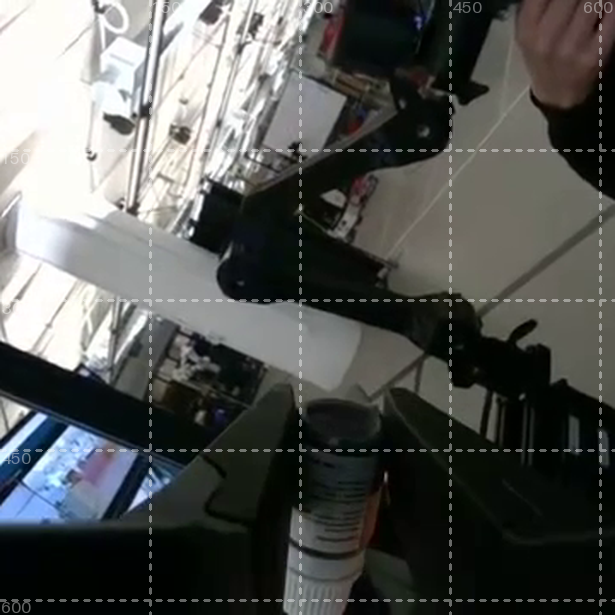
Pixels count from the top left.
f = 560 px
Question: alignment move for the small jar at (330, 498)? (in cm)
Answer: left 0.3 centimeters / down 0.8 centimeters

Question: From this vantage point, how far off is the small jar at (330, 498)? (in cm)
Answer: 9.7 centimeters

